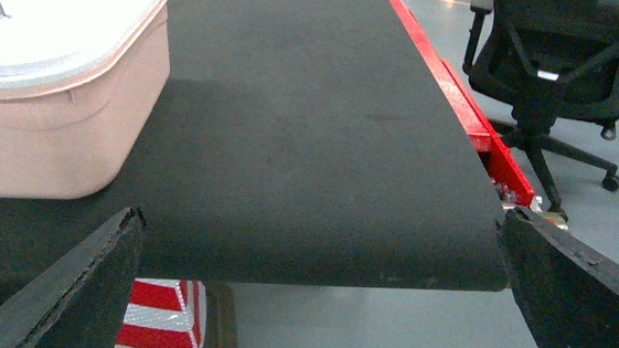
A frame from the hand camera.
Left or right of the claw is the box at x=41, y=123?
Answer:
left
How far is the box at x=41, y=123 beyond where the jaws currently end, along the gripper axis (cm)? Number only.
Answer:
23.5
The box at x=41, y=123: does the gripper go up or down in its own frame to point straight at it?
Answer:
down
